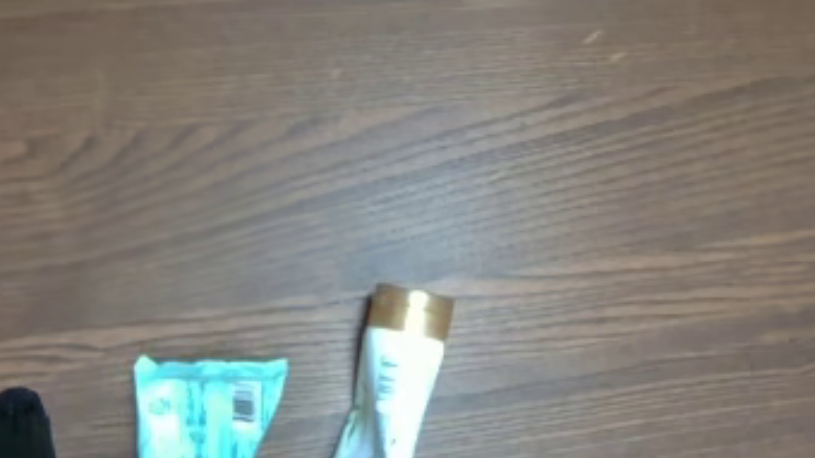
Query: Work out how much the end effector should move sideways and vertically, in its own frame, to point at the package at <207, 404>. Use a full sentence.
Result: Aligning the claw with the package at <207, 404> in the tool frame takes 5.3 in left and 9.7 in down.
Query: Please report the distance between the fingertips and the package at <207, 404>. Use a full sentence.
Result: Right now, the package at <207, 404> is 15.1 in from the gripper tips.
